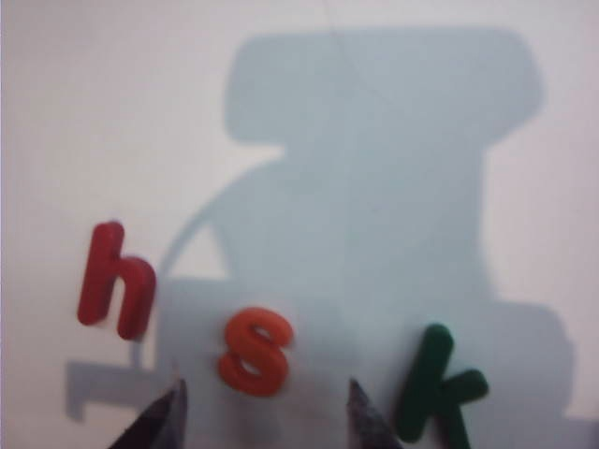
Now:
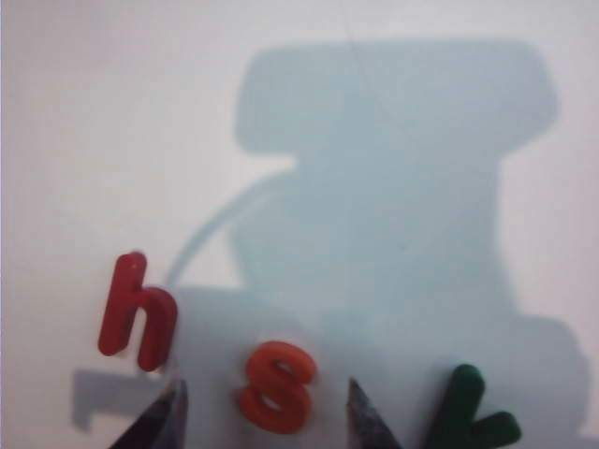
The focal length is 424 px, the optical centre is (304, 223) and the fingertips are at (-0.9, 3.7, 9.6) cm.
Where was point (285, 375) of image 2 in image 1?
[263, 340]
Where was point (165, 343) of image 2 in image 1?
[144, 313]
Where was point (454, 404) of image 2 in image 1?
[424, 362]
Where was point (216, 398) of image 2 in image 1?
[197, 368]
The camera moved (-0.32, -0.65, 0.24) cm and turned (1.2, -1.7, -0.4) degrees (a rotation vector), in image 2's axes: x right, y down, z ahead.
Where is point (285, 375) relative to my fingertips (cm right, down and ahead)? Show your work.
Match in image 1: (263, 340)
Lens distortion: small
Without the rotation = (263, 340) rotated by (-1.2, 1.7, 0.4) degrees = (275, 349)
Shift in y = 349 - 375 = -26 px
Pixels from centre = 349 - 223 = 126 px
Depth = (focal length * move down - pixels from centre * move ahead) / shift = (424 * (-0.65) - 126 * 0.24) / (-26) = (-275.6 - 30.24) / (-26) = -305.84 / (-26) = 11.8 cm
Right of the camera = (x - centre x) * depth / focal length = (285 - 304) * 11.8 / 424 = -0.5 cm
Down from the camera = (y - centre y) * depth / focal length = (375 - 223) * 11.8 / 424 = 4.2 cm
From the fingertips = (right, down, depth) - fingertips = (-0.5, 4.2, 11.8) - (-0.9, 3.7, 9.6) = (0.4, 0.5, 2.2) cm
Is that point where the fingertips would close? no
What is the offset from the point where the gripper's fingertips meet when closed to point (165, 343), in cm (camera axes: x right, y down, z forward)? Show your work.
Match in image 1: (144, 313)
Lens distortion: small
Without the rotation = (144, 313) rotated by (-1.2, 1.7, 0.4) degrees = (157, 320)
Shift in y = 320 - 343 = -23 px
Pixels from centre = 320 - 223 = 97 px
Depth = (focal length * move down - pixels from centre * move ahead) / shift = (424 * (-0.65) - 97 * 0.24) / (-23) = (-275.6 - 23.28) / (-23) = -298.88 / (-23) = 13.0 cm
Right of the camera = (x - centre x) * depth / focal length = (165 - 304) * 13.0 / 424 = -4.3 cm
Down from the camera = (y - centre y) * depth / focal length = (343 - 223) * 13.0 / 424 = 3.7 cm
From the fingertips = (right, down, depth) - fingertips = (-4.3, 3.7, 13.0) - (-0.9, 3.7, 9.6) = (-3.4, 0.0, 3.4) cm
Is that point where the fingertips would close? no
